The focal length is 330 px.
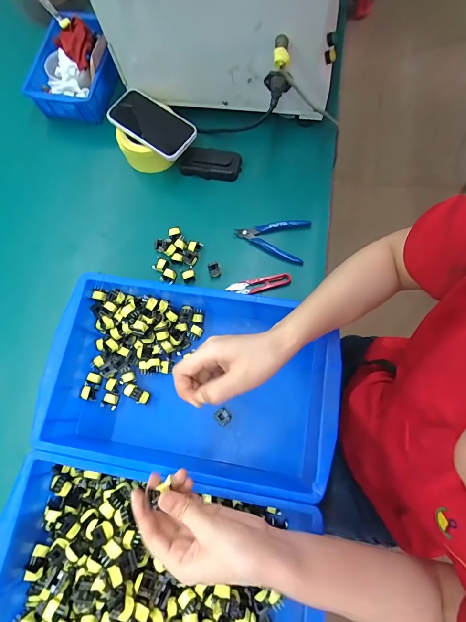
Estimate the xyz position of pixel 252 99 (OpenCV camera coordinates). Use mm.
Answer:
(31, -337, 527)

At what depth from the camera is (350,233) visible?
151.7cm

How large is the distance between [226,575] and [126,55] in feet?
2.143

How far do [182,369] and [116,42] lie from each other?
48.0cm

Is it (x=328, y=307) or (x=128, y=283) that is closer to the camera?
(x=328, y=307)

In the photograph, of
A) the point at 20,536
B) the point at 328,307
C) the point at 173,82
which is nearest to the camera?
the point at 328,307

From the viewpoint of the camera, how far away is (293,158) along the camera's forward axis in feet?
1.921

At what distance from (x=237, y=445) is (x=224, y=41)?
549mm

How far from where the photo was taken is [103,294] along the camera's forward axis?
1.524 feet

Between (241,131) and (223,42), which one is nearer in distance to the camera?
(223,42)

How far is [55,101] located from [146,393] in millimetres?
521

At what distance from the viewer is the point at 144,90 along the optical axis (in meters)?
0.539

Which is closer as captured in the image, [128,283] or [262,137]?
[128,283]

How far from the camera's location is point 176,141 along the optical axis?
1.946 ft

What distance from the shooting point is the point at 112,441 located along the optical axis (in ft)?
1.530

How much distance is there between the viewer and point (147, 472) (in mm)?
384

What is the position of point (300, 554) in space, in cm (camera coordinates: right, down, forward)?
(6.1, 22.1, 30.0)

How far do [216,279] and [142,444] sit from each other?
270mm

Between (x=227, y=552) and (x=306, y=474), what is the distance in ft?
0.637

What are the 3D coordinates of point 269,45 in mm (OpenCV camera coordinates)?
(47, -339, 422)

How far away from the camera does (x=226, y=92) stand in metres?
0.528

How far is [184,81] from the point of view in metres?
0.528

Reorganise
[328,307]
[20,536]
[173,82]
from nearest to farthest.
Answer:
[328,307], [20,536], [173,82]
